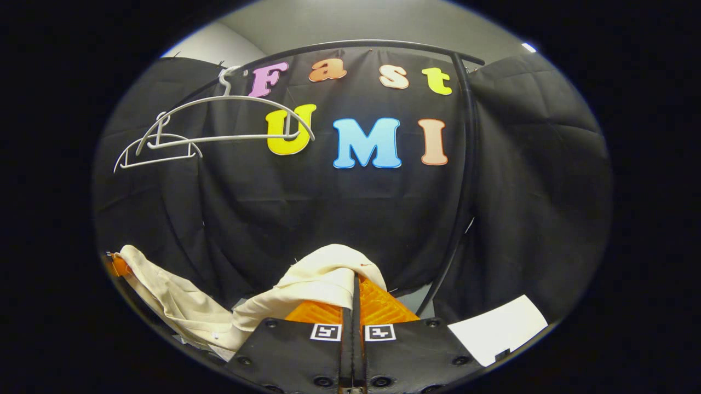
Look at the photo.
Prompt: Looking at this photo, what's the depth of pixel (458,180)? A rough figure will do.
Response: 864 mm

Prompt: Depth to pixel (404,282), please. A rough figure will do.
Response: 1085 mm

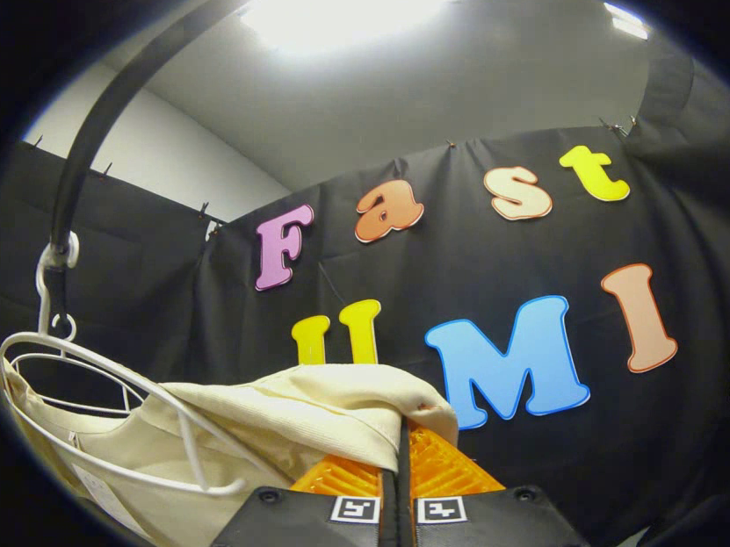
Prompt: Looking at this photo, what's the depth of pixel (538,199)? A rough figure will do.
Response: 649 mm

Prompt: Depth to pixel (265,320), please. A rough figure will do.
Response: 875 mm

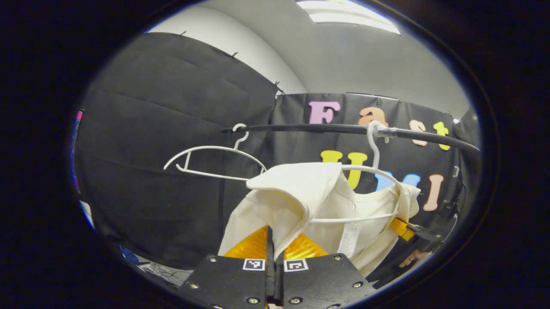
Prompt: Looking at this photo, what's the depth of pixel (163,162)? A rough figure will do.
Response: 589 mm

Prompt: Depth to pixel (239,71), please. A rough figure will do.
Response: 988 mm

